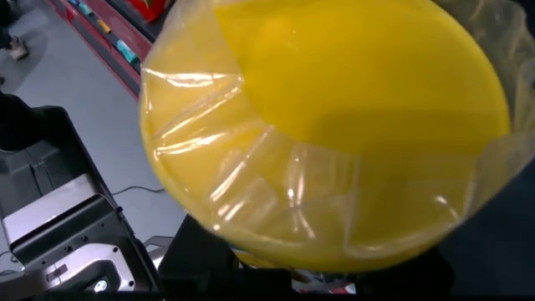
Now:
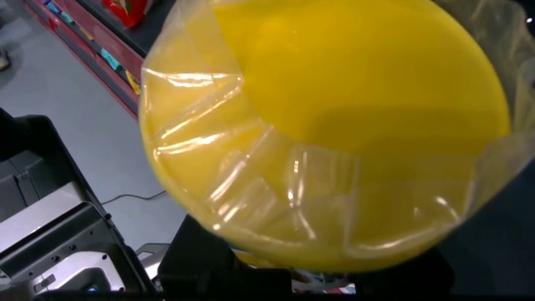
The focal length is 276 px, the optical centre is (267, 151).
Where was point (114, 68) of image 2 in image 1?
[129, 60]
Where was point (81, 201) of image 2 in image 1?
[94, 193]
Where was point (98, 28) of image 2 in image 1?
[116, 19]
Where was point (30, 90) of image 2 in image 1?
[46, 80]
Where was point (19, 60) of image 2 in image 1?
[38, 49]
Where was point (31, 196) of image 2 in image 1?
[46, 186]
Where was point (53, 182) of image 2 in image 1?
[68, 173]
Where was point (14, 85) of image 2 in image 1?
[31, 75]
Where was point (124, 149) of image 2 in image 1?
[135, 141]
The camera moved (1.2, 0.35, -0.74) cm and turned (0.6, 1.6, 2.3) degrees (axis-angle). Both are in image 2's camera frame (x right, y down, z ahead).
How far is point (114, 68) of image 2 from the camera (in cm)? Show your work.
In image 1: (129, 60)
Lens distortion: small
Without the rotation = (129, 60) rotated by (-0.6, -1.6, -2.3) degrees = (116, 68)
Disparity in x = 116 − 114 = 2 px, too small to triangulate
Depth by eye ≈ 94.5 cm
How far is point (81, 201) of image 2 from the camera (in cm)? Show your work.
In image 1: (94, 193)
Lens distortion: small
Without the rotation = (94, 193) rotated by (-0.6, -1.6, -2.3) degrees = (85, 204)
Disparity in x = 85 − 81 = 4 px, too small to triangulate
Depth by eye ≈ 46.8 cm
